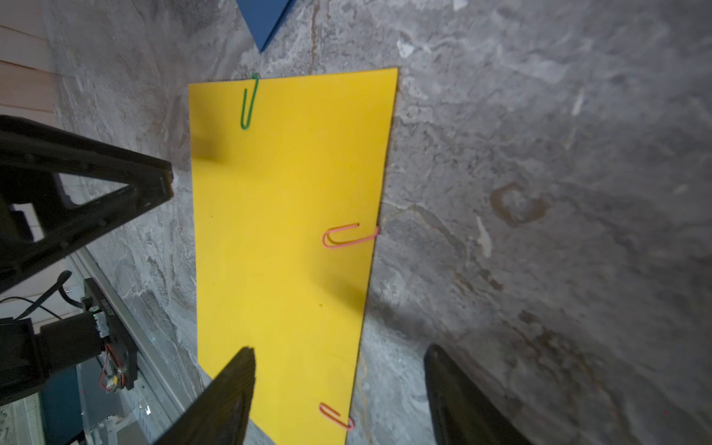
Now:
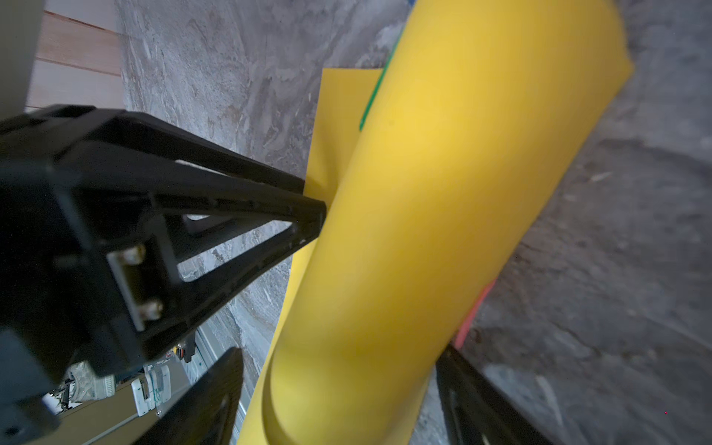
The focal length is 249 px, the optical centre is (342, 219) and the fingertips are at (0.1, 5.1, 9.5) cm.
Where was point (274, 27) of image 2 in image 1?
[179, 57]
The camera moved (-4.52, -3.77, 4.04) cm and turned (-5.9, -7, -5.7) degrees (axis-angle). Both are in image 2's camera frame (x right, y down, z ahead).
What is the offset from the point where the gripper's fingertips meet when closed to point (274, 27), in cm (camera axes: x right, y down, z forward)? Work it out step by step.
In image 1: (179, 57)
Lens distortion: small
Without the rotation = (179, 57) rotated by (5.9, 7, 5.7) degrees = (227, 16)
Disparity in x = 227 - 274 = -47 px
Pixels from centre = 227 - 342 = -115 px
Depth = (focal length · move right - pixels from centre · move ahead) / disparity = (249 · (-4.52) - (-115) · 4.04) / (-47) = (-1125.48 - (-464.6)) / (-47) = -660.88 / (-47) = 14.1 cm
Right of the camera ≈ -3.8 cm
Down from the camera ≈ -10.2 cm
From the fingertips = (right, down, depth) - fingertips = (-3.8, -10.2, 14.1) - (0.1, 5.1, 9.5) = (-3.9, -15.3, 4.6) cm
Would the fingertips close on that exact spot? no
